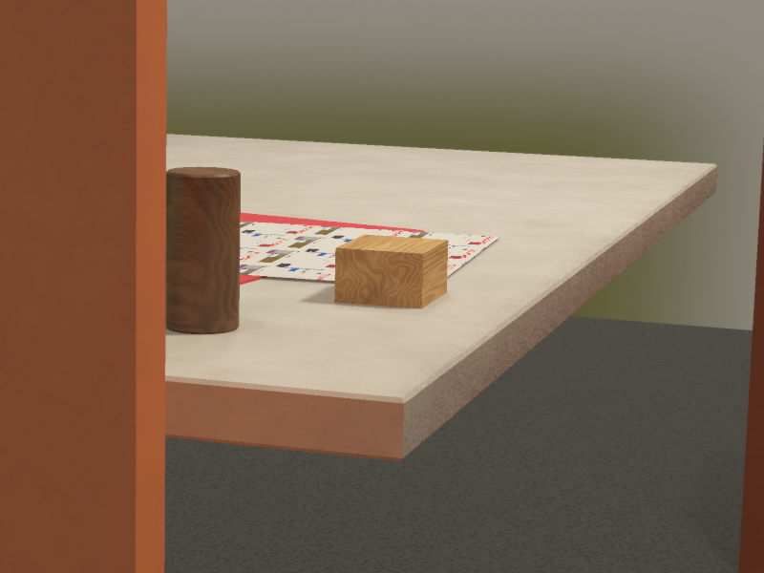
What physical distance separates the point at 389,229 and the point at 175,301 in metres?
0.38

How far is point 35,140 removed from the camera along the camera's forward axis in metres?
0.52

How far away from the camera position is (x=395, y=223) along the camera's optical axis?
134.7 cm

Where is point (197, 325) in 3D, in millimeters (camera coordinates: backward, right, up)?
(-944, -91, -19)

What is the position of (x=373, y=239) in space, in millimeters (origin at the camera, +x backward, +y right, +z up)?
(-1070, -5, 26)

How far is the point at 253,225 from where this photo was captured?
4.290 feet

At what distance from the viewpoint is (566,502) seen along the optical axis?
373.3 centimetres

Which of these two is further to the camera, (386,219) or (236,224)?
(386,219)

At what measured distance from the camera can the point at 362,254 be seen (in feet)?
3.39

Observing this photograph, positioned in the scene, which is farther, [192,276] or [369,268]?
[369,268]

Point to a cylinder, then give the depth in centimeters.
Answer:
(202, 249), 93.7 centimeters

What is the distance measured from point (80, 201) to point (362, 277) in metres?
0.52

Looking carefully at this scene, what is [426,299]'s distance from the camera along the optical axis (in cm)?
103.6

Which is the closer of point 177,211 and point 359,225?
point 177,211

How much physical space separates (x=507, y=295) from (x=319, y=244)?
0.646 ft

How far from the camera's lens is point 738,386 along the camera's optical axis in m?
4.79

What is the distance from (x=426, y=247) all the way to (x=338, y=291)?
0.05m

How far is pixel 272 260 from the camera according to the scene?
3.822 ft
